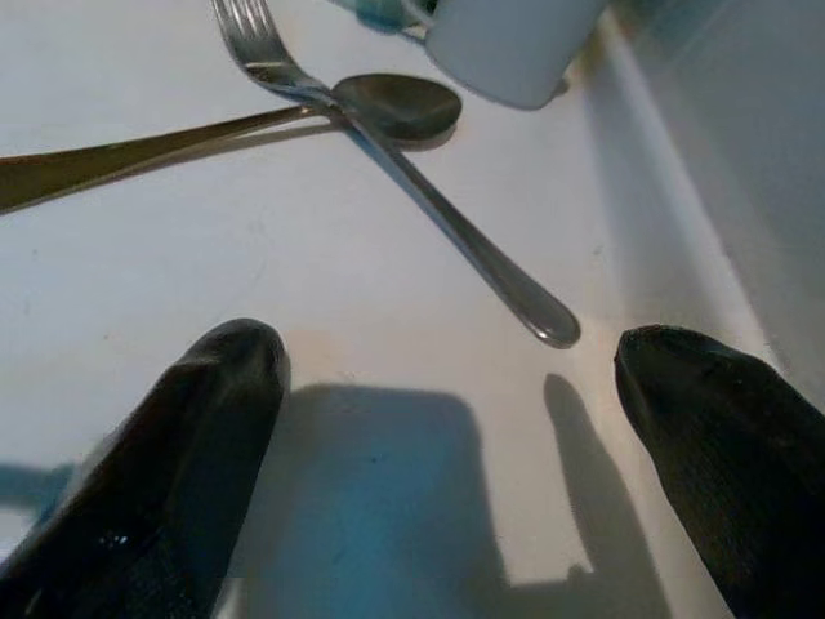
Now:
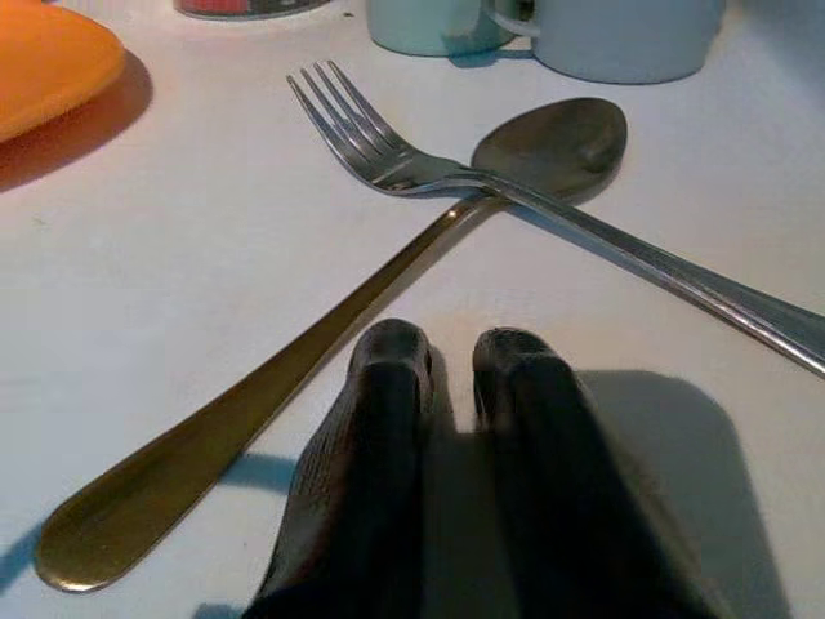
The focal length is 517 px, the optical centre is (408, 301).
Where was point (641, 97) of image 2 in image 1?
[486, 105]
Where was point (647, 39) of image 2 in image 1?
[507, 66]
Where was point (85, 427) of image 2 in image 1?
out of view
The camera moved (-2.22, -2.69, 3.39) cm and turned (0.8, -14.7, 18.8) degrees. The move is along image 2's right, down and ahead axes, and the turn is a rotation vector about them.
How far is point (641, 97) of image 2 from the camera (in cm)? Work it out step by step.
Match in image 1: (486, 105)
Lens distortion: small
Corrected for the turn = (486, 105) rotated by (-0.8, 14.7, -18.8) degrees = (554, 64)
Shift in x = 554 − 641 = -87 px
Pixels from centre = 554 − 408 = 146 px
Depth = (focal length × move right − pixels from centre × move ahead) / shift = (517 × (-2.22) − 146 × 3.39) / (-87) = (-1147.74 − 494.94) / (-87) = -1642.68 / (-87) = 18.9 cm
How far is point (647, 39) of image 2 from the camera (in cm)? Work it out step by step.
Match in image 1: (507, 66)
Lens distortion: small
Corrected for the turn = (507, 66) rotated by (-0.8, 14.7, -18.8) degrees = (563, 17)
Shift in x = 563 − 647 = -84 px
Pixels from centre = 563 − 408 = 155 px
Depth = (focal length × move right − pixels from centre × move ahead) / shift = (517 × (-2.22) − 155 × 3.39) / (-84) = (-1147.74 − 525.45) / (-84) = -1673.19 / (-84) = 19.9 cm
